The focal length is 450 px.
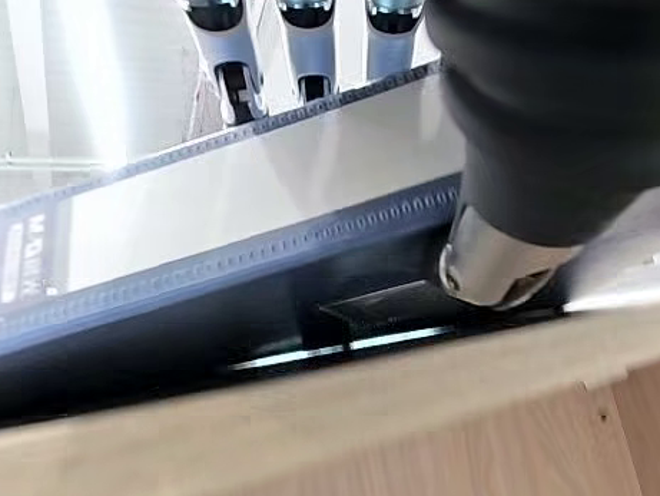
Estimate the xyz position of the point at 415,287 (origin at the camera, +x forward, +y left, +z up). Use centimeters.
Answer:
(12.0, -2.3, -1.1)

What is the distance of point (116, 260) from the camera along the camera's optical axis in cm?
9.0

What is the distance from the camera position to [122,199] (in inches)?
3.75

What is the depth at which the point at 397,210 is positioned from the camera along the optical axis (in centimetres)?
9.7

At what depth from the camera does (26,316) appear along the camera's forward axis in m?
0.088

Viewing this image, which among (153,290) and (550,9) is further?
(153,290)

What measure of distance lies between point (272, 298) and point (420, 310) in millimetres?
59

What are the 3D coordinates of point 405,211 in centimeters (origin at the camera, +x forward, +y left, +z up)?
(9.7, -1.7, 0.8)

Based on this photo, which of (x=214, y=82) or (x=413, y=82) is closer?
(x=413, y=82)

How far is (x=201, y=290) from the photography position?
8.7 centimetres

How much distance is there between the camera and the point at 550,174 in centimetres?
6.6

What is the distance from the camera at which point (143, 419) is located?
0.285ft

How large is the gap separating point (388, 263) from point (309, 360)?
0.042m

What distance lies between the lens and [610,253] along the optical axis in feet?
0.421

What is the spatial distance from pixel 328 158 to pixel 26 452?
7.8 cm

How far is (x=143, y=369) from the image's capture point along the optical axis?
12.1cm

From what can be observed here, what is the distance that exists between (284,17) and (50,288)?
101 mm

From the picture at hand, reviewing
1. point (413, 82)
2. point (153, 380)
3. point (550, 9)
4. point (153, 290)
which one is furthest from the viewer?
point (153, 380)

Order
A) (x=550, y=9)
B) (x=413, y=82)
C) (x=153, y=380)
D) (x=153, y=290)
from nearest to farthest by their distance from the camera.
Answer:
(x=550, y=9) → (x=153, y=290) → (x=413, y=82) → (x=153, y=380)

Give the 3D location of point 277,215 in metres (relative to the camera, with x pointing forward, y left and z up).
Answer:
(0.093, 0.011, 0.007)

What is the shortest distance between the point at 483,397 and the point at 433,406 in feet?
0.047

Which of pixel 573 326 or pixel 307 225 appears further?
pixel 573 326
